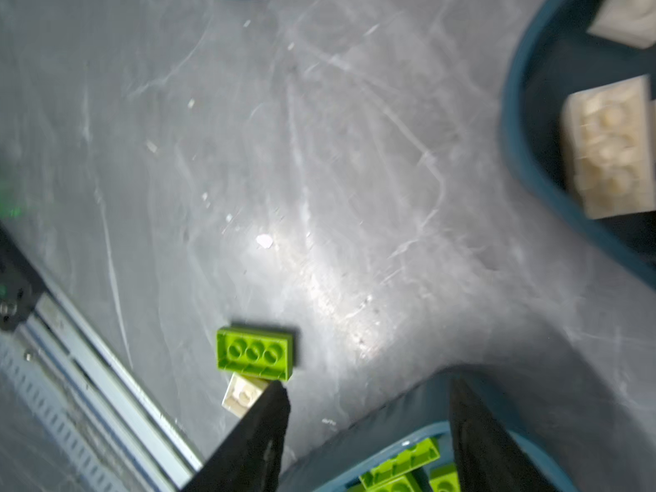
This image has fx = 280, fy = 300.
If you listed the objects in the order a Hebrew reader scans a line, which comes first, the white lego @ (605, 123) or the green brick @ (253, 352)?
the white lego
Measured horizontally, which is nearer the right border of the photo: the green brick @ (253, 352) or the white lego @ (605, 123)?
the white lego
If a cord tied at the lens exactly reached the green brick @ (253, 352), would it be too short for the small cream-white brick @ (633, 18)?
no
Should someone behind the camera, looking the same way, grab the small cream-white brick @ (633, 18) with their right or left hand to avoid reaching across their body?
right
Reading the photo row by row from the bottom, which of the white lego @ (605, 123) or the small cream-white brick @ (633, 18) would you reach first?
the white lego
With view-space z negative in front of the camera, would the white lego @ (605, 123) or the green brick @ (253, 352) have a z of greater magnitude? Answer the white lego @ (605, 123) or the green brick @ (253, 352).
the green brick
